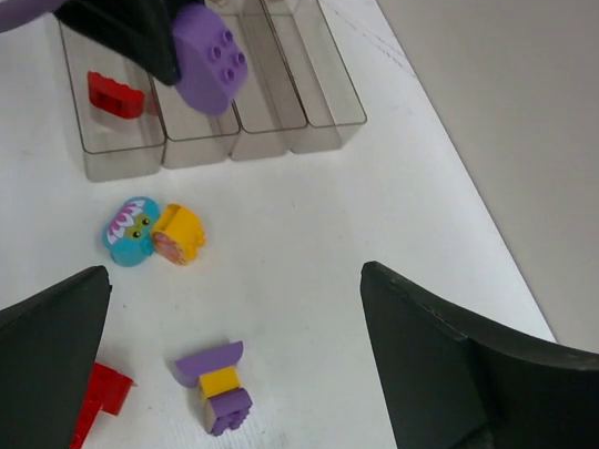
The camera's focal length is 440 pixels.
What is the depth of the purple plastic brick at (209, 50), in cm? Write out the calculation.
Actual span ~ 6.7 cm
Edge pixels: (207, 8), (214, 114)
Span in pixels = sqrt((214 - 207)**2 + (114 - 8)**2) = 106 px
Depth = focal length * actual span / span in pixels = 440 * 6.7 / 106 = 27.8 cm
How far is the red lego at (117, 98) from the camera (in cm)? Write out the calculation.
Actual span ~ 6.1 cm
Edge pixels: (88, 86), (143, 109)
Span in pixels = sqrt((143 - 88)**2 + (109 - 86)**2) = 60 px
Depth = focal length * actual span / span in pixels = 440 * 6.1 / 60 = 44.7 cm
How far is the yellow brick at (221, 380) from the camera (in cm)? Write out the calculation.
Actual span ~ 3.3 cm
Edge pixels: (200, 389), (236, 375)
Span in pixels = sqrt((236 - 200)**2 + (389 - 375)**2) = 39 px
Depth = focal length * actual span / span in pixels = 440 * 3.3 / 39 = 37.2 cm
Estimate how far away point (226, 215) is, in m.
0.477
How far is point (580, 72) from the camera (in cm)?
45.4
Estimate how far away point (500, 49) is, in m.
0.527
